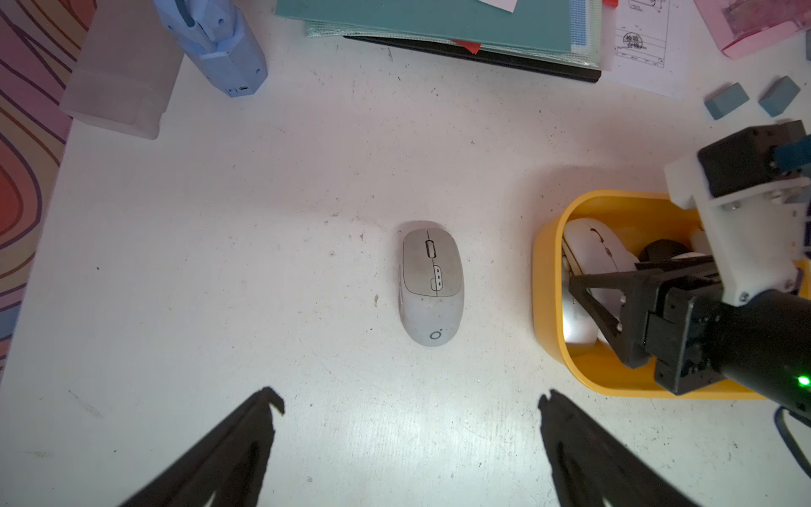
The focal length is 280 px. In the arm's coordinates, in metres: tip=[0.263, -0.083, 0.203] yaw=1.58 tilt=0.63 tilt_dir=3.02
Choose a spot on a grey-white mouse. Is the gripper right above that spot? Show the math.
Grey-white mouse: at (432, 282)
Going straight down, the gripper lands at: (388, 335)
Gap right in the picture ≈ 0.039 m
Gap up in the picture ≈ 0.048 m
Picture right, in the arm's axes = (cos(yaw), sin(yaw)) = (cos(1.58), sin(1.58)) = (-0.009, 1.000)
Picture up, in the arm's axes = (-sin(yaw), cos(yaw)) = (-1.000, -0.009)
Move = gap right × picture right + gap up × picture up = 0.039 × (-0.009, 1.000) + 0.048 × (-1.000, -0.009) = (-0.048, 0.039) m
Goal = tip + move = (0.263, -0.083) + (-0.048, 0.039) = (0.215, -0.044) m
Length of the move = √((-0.048)² + 0.039²) = 0.062 m
Lined up (within 0.02 m)? 0.062 ≥ 0.02, so no
